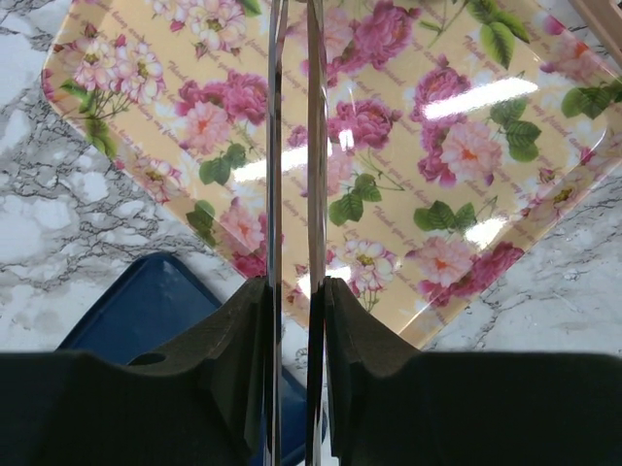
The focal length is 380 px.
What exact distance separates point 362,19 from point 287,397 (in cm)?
24.7

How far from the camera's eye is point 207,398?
0.196 ft

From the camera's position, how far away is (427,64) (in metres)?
0.21

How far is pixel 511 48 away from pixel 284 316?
0.686 ft

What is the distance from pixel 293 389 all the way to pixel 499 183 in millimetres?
191

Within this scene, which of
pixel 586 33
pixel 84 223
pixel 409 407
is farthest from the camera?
pixel 84 223

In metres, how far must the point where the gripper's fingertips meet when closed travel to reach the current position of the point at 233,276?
0.13

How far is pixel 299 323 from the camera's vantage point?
24.5 cm

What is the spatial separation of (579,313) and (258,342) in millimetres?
209

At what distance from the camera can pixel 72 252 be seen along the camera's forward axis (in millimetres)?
288

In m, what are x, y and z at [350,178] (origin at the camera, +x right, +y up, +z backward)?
(0.022, 0.036, -0.229)

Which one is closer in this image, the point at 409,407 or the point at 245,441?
the point at 409,407

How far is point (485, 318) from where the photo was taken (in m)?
0.24

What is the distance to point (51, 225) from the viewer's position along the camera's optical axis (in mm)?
286

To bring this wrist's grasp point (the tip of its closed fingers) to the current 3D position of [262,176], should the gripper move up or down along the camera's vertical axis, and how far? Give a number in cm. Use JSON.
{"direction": "up", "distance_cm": 5.7}

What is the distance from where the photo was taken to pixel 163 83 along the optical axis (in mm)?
240

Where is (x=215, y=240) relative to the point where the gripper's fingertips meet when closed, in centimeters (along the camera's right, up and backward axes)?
(-5.7, 1.7, -9.8)

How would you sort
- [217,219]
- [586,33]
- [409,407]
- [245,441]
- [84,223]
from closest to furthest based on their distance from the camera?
[409,407]
[245,441]
[586,33]
[217,219]
[84,223]

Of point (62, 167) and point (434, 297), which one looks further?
point (62, 167)

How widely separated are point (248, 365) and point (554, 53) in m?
0.21

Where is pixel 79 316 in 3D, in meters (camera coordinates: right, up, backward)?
(-0.187, -0.063, -0.300)

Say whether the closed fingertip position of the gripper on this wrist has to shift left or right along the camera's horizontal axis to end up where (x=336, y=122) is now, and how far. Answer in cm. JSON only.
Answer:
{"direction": "right", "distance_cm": 2.0}

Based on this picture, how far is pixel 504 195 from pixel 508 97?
5.3 centimetres

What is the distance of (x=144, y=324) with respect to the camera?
0.29 metres

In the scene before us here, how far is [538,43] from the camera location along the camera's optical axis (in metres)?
0.19

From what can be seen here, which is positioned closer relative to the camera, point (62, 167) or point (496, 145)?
point (496, 145)

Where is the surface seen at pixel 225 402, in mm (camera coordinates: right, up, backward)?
(-17, -31, -72)
